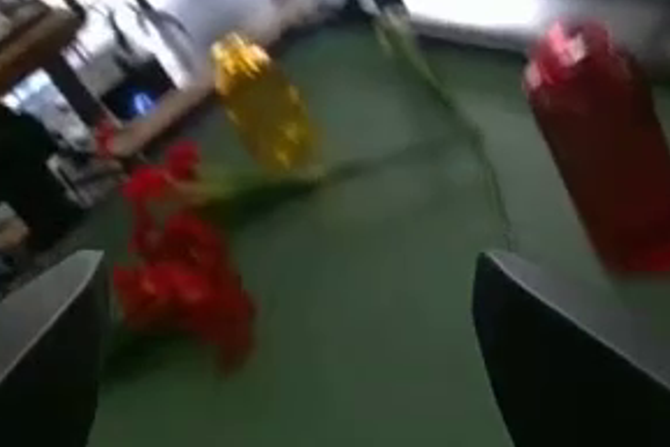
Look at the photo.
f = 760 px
Operator: What's the distance to the red vase from the camera position in cm?
Robot: 32.1
Operator: how long is the red vase actually, not in the image
(in cm)
Robot: 12.7
